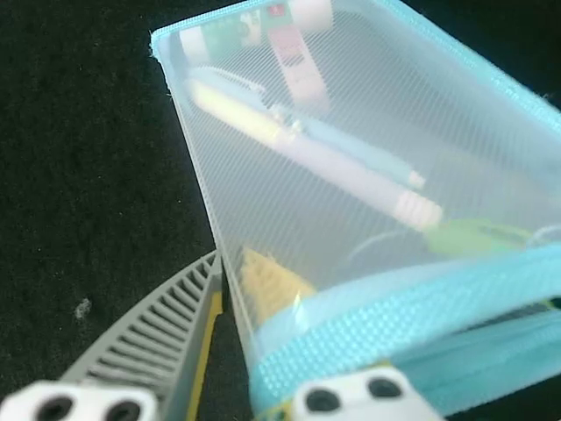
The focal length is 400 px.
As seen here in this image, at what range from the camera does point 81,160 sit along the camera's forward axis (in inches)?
12.14

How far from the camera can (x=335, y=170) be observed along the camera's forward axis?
195 mm

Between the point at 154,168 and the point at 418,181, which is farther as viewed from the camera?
the point at 154,168

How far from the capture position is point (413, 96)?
20.6cm

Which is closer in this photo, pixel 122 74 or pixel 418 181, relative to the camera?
pixel 418 181

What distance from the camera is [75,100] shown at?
0.315 meters

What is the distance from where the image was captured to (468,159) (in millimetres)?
186

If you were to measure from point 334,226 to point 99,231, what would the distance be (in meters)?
0.200

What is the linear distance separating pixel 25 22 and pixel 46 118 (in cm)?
8.5

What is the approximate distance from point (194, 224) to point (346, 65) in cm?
15.6

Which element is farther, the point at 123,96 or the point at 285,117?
the point at 123,96

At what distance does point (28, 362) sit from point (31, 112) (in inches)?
7.51

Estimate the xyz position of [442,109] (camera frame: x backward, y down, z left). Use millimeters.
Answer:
(-199, -47, -85)

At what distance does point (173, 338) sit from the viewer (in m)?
0.088

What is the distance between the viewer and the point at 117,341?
85 mm

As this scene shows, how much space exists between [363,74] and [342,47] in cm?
2.5

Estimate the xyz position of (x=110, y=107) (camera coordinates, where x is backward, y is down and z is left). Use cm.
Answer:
(-31.2, -7.6, 12.5)

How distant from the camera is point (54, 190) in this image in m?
0.307

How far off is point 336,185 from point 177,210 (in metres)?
0.152

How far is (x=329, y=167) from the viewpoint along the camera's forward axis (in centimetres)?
19.6

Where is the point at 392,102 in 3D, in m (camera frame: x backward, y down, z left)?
(-0.209, -0.054, -0.063)
